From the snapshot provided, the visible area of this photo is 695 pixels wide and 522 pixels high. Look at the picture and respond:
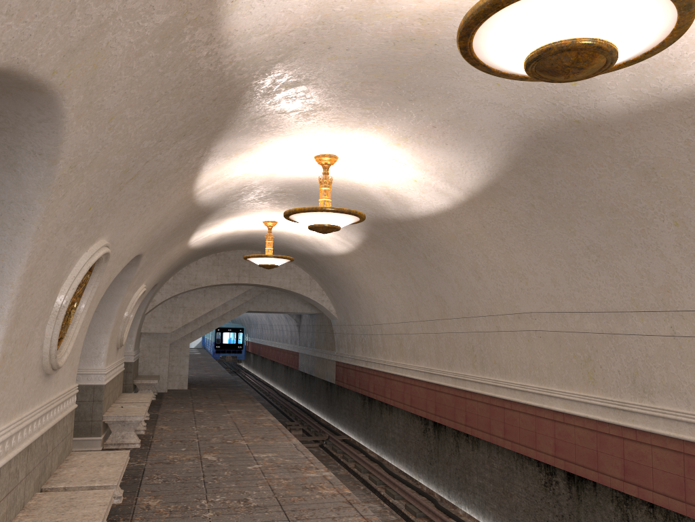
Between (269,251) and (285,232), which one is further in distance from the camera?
(285,232)

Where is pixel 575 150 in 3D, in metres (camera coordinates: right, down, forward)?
(2.01, -0.98, 5.32)

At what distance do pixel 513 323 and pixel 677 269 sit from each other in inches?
121

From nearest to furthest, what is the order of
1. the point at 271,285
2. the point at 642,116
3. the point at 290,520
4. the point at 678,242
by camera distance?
the point at 642,116 < the point at 678,242 < the point at 290,520 < the point at 271,285

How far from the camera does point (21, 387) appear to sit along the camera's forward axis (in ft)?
14.0

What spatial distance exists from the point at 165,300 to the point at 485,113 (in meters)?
12.9

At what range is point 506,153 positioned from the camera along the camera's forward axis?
5.97 m

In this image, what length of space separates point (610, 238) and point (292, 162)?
3.83m

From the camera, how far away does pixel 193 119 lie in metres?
4.53

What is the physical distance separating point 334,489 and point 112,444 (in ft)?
13.2

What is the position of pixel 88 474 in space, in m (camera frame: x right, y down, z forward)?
(-2.41, 1.99, 5.61)

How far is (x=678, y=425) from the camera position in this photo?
557 cm

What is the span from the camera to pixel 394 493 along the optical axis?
10.6 m

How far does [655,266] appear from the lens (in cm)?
550

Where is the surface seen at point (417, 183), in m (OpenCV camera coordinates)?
(0.89, -0.99, 7.71)

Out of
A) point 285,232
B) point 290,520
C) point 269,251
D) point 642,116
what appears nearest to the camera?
point 642,116

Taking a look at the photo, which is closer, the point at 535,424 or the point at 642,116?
the point at 642,116

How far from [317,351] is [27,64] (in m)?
18.4

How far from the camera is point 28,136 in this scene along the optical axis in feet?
9.48

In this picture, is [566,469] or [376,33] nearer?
[376,33]

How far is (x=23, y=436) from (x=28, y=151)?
97.6 inches

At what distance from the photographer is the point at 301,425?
18.4m

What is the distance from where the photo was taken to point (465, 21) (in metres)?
2.63
